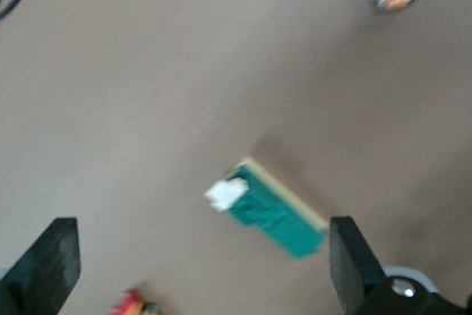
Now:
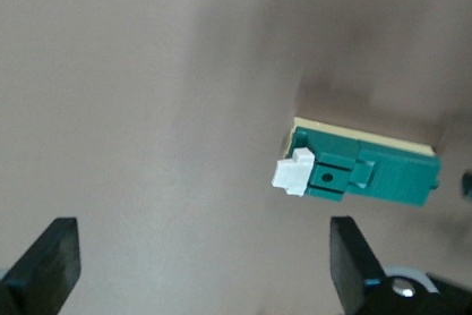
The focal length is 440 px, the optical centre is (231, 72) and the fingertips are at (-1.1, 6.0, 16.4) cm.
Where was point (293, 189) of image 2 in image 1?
[217, 204]
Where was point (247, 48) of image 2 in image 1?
[239, 93]
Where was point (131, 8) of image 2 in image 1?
[178, 26]
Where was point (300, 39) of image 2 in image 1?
[277, 107]
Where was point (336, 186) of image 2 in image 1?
[251, 216]
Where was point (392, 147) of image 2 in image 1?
[301, 210]
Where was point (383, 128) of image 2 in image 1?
[303, 194]
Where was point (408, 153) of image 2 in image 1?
[310, 219]
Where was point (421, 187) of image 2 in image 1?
[305, 246]
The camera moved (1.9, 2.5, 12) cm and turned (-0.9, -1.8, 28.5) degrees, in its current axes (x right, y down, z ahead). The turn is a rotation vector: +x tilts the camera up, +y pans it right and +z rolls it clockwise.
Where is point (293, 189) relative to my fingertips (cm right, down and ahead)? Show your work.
Same point in image 1: (217, 204)
Lens distortion: small
Corrected for the turn = (217, 204) rotated by (0.9, 1.8, -28.5) degrees = (293, 184)
Disparity in y = 184 - 189 = -5 px, too small to triangulate
Depth by eye ≈ 33.9 cm
Right of the camera = (x - centre x) * depth / focal length = (293 - 231) * 33.9 / 440 = 4.8 cm
Down from the camera = (y - centre y) * depth / focal length = (189 - 72) * 33.9 / 440 = 9.0 cm
Offset = (right, down, depth) - fingertips = (4.8, 9.0, 33.9) - (-1.1, 6.0, 16.4) = (5.9, 3.0, 17.5) cm
Is that point where the fingertips would close? no
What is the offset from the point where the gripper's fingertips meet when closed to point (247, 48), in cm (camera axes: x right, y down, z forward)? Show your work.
Same point in image 1: (239, 93)
Lens distortion: small
Corrected for the turn = (239, 93) rotated by (0.9, 1.8, -28.5) degrees = (260, 77)
Disparity in y = 77 - 48 = 29 px
Pixels from centre = 77 - 72 = 5 px
Depth = (focal length * move down - pixels from centre * move ahead) / disparity = (440 * 2.5 - 5 * 12) / 29 = (1100 - 60) / 29 = 1040 / 29 = 35.9 cm
Right of the camera = (x - centre x) * depth / focal length = (247 - 231) * 35.9 / 440 = 1.3 cm
Down from the camera = (y - centre y) * depth / focal length = (48 - 72) * 35.9 / 440 = -2.0 cm
Offset = (right, down, depth) - fingertips = (1.3, -2.0, 35.9) - (-1.1, 6.0, 16.4) = (2.4, -8.0, 19.5) cm
Is that point where the fingertips would close? no
